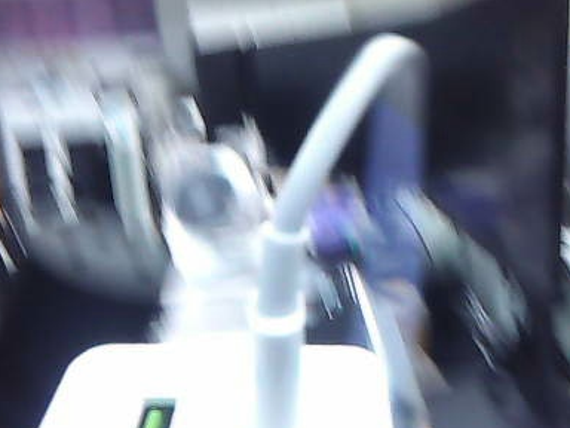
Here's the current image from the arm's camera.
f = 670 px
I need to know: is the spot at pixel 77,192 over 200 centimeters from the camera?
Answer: yep
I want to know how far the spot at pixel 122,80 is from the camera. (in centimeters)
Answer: 509.6
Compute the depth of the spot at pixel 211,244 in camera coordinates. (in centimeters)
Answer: 176.3
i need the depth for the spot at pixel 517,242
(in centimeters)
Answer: 75.5
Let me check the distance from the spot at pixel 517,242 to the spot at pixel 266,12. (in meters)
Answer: 4.645
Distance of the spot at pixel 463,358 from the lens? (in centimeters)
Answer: 115.1
